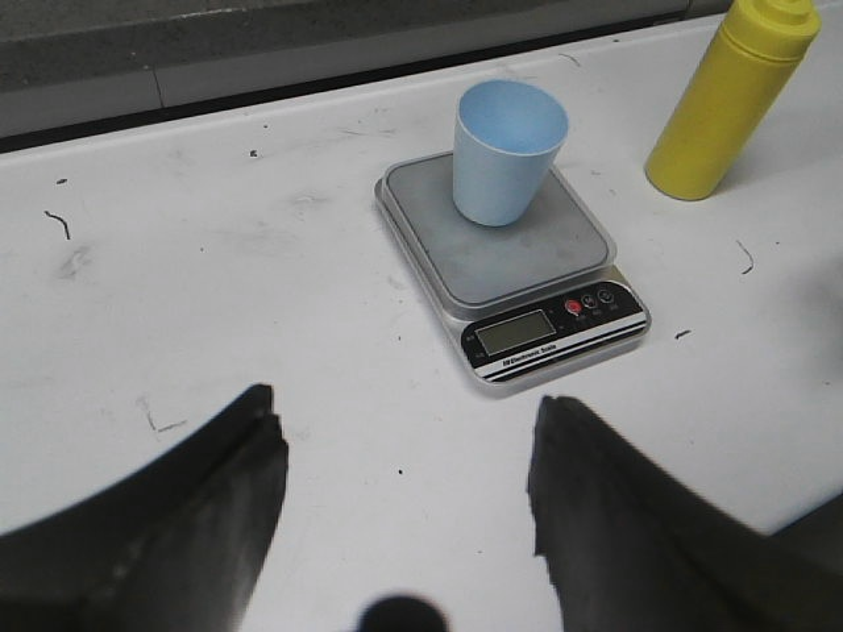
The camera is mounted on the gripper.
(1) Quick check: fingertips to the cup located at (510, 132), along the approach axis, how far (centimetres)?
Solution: 37.2 centimetres
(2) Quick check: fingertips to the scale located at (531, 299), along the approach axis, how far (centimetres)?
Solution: 33.0 centimetres
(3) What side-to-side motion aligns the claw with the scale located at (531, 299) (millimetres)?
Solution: right 83 millimetres
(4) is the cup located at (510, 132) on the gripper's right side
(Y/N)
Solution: Y
